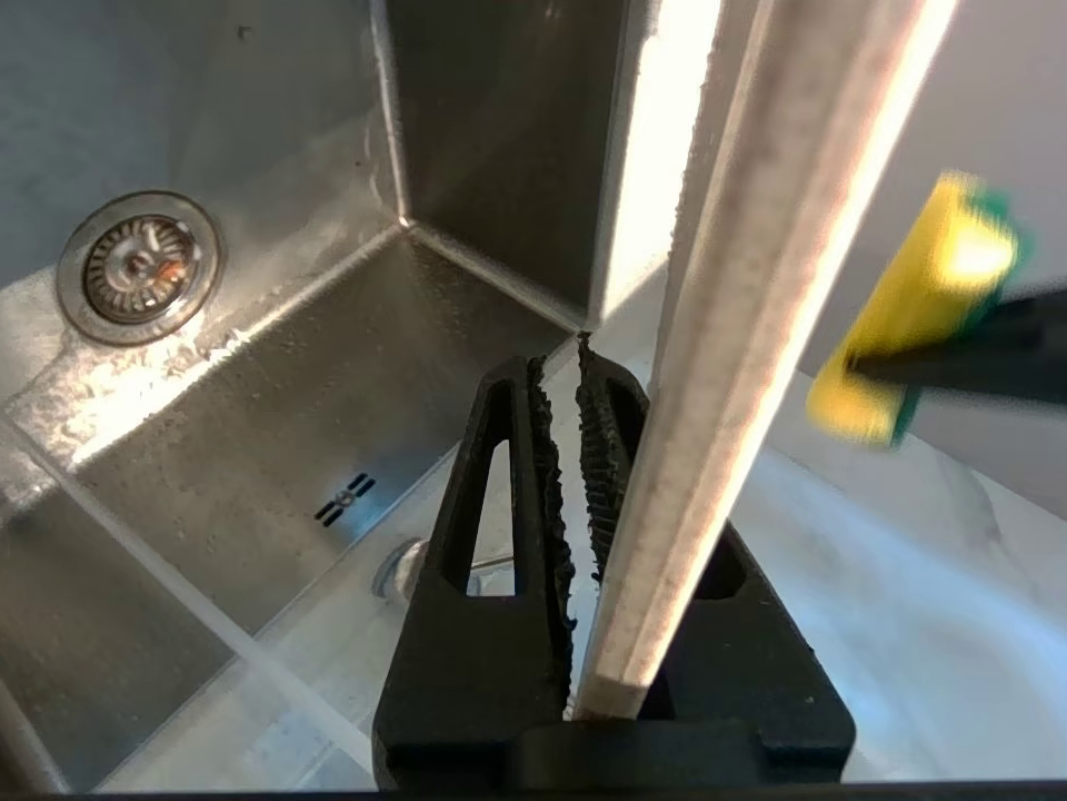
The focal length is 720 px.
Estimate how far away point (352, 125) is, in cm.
56.6
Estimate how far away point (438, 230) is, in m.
0.66
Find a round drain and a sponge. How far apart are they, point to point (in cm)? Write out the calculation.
Round drain: at (138, 268), depth ~ 48.9 cm
Sponge: at (963, 251), depth ~ 20.9 cm
Offset in the image plane ~ 38.5 cm
Depth offset = 48.9 - 20.9 = 28.0 cm
Total distance = sqrt(offset in the image plane**2 + depth offset**2) = sqrt(38.5**2 + 28.0**2) = 47.6 cm
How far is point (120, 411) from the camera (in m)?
0.54
